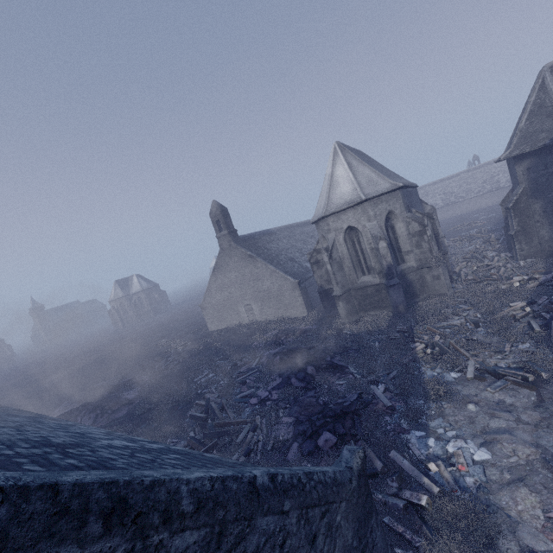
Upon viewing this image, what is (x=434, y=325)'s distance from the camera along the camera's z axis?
47.0 feet

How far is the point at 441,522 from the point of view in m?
5.67

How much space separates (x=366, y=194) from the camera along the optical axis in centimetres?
1709

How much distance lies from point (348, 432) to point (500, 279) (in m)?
14.3

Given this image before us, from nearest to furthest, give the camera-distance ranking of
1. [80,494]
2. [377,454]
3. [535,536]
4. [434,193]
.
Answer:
[80,494] < [535,536] < [377,454] < [434,193]

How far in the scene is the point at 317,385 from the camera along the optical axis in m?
12.5

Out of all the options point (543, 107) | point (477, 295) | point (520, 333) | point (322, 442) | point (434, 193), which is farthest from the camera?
point (434, 193)

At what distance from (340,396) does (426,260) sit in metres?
11.2

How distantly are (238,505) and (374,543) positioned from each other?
290 cm

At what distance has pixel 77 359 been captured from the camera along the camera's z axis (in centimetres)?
4566

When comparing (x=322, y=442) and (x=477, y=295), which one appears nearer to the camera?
(x=322, y=442)

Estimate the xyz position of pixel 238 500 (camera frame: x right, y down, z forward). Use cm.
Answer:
(-33, 197, 243)

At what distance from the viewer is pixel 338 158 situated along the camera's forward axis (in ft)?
62.4

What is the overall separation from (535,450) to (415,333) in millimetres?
7257

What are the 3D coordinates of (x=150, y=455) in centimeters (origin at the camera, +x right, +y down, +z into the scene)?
(-221, 315, 486)

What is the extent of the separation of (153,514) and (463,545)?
6.54 m

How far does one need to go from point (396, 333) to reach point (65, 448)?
551 inches

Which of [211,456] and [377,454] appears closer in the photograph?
[211,456]

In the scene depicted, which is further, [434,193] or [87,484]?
[434,193]

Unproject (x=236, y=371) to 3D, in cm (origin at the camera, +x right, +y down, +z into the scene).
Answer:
(-258, 612, 1773)

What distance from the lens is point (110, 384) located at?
76.6 ft

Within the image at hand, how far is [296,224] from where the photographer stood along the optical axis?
4075cm

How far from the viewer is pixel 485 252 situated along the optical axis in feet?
80.2
